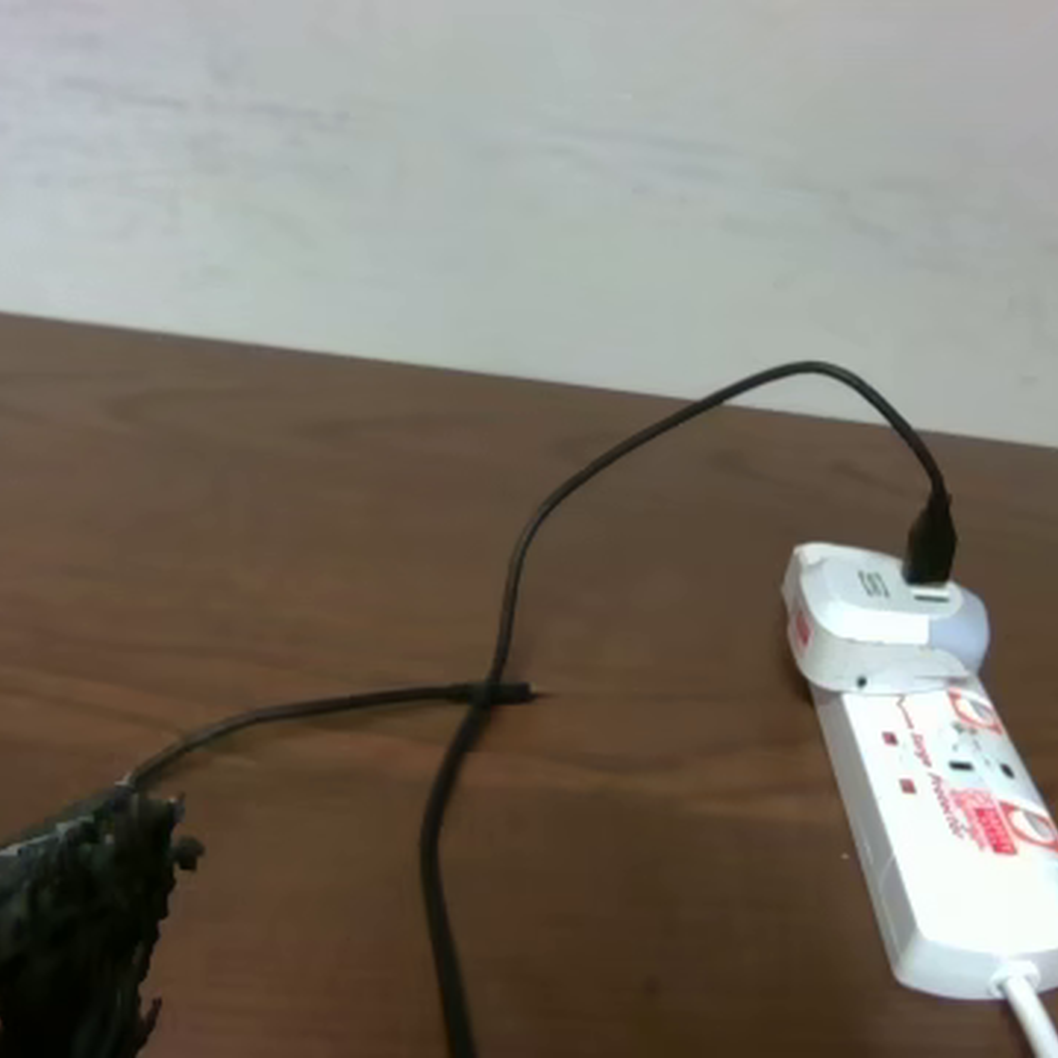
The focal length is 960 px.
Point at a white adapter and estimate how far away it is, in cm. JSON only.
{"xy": [994, 930], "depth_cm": 26.2}
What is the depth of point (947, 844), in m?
0.282
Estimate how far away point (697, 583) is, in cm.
43.0
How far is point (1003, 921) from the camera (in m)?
0.264
